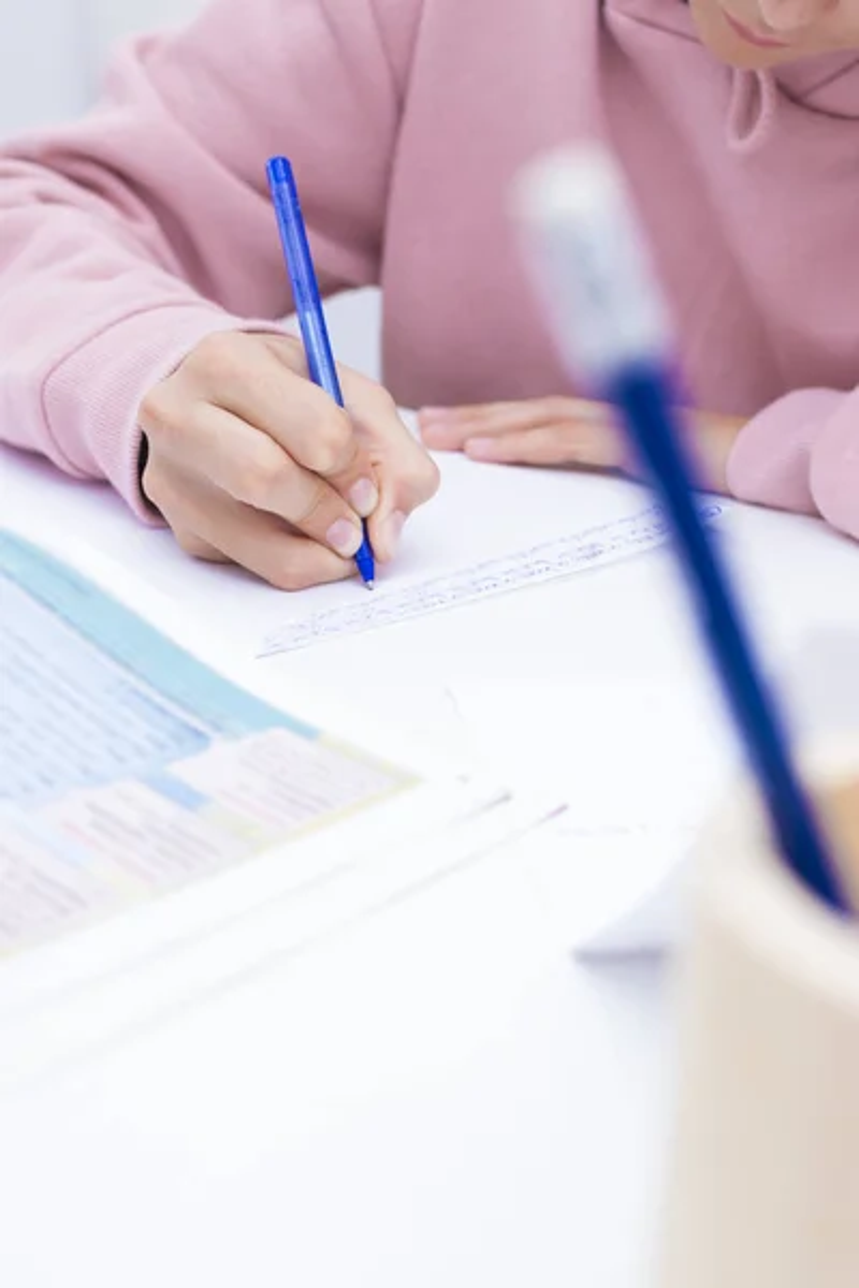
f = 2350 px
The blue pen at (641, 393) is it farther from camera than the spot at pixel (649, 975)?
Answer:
no
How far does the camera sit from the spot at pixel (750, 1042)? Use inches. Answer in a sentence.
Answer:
From the viewpoint of this photo, the spot at pixel (750, 1042) is 13.9 in away.
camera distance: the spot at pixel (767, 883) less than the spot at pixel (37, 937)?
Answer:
yes
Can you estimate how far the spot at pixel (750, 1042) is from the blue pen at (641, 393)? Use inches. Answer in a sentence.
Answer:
The blue pen at (641, 393) and the spot at pixel (750, 1042) are 3.9 in apart.
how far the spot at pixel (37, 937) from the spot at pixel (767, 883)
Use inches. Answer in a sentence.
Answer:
From the spot at pixel (37, 937) to the spot at pixel (767, 883) it is 7.4 in.
